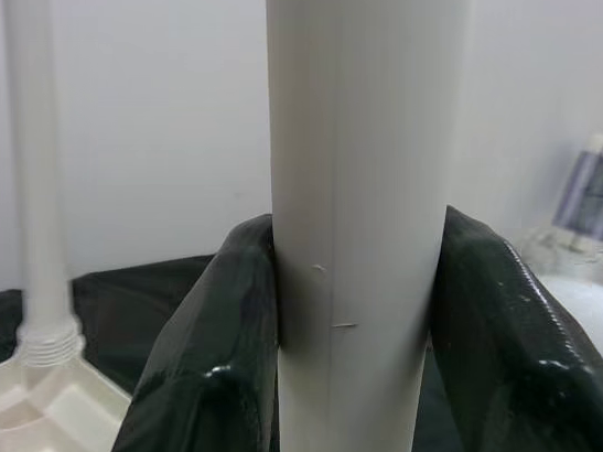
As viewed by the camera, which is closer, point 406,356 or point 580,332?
point 580,332

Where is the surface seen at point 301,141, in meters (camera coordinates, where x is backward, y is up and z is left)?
(-0.068, 0.013, 0.000)

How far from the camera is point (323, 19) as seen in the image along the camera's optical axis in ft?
0.198

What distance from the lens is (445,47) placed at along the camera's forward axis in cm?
6.3

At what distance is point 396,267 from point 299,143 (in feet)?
0.083

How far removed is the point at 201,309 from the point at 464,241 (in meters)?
0.043

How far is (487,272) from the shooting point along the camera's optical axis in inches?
2.61

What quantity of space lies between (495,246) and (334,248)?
0.086ft

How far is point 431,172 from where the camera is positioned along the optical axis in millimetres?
68

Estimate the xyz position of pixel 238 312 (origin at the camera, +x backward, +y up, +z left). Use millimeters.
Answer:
(-63, -12, 9)

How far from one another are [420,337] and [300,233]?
30mm

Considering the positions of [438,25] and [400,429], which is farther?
[400,429]

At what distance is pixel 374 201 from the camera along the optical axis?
68mm

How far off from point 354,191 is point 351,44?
0.069 feet

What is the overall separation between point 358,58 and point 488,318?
0.040 metres

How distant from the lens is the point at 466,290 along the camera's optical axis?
0.067m

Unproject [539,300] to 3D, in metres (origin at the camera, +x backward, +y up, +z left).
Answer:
(-0.061, -0.010, -0.033)

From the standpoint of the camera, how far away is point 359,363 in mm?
79

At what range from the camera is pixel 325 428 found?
8.6 centimetres

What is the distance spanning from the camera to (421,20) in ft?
0.197

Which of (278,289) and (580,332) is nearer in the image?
(580,332)
